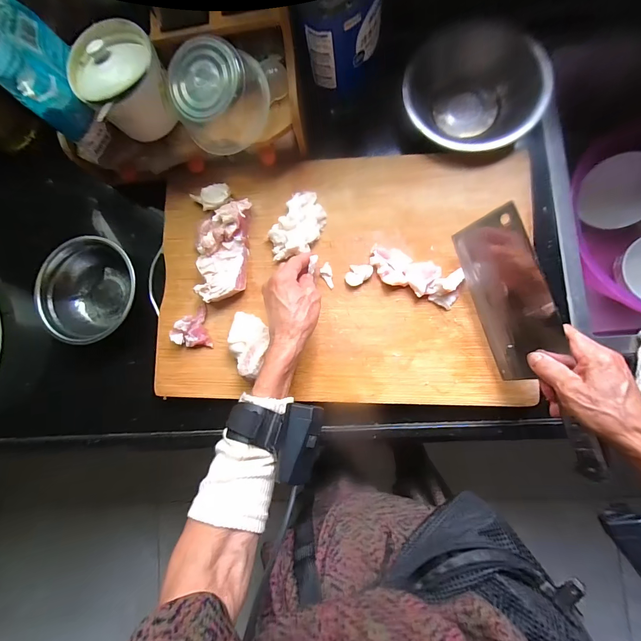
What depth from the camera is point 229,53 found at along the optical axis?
349 mm

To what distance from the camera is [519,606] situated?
0.851ft

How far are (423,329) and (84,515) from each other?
6.107 feet

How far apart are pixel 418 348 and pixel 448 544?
0.686 feet

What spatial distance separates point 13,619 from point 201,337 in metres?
1.829

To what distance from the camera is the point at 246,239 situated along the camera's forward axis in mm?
449

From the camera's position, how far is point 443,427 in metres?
0.423

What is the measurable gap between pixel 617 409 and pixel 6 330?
794 mm

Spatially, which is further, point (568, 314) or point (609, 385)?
point (568, 314)

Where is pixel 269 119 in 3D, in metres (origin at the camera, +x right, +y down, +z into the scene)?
(-0.064, -0.254, 0.413)

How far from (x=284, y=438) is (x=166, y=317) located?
272 mm

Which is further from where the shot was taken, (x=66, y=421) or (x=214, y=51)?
(x=66, y=421)

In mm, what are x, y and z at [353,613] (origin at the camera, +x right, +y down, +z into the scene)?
(23, 210, 235)

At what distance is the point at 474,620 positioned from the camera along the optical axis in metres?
0.239

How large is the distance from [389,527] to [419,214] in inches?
15.10

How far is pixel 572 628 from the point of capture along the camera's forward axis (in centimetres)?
25.5

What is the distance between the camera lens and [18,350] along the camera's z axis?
0.541m

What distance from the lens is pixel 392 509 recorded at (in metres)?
0.393

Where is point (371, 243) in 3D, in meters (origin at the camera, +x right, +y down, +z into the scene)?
(0.069, -0.104, 0.443)

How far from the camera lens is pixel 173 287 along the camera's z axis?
1.528 ft

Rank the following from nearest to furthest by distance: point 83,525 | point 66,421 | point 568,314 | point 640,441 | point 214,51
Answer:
point 640,441
point 214,51
point 568,314
point 66,421
point 83,525

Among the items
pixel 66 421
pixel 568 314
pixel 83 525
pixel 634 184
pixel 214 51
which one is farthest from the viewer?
pixel 83 525

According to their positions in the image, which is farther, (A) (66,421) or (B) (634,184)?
(A) (66,421)
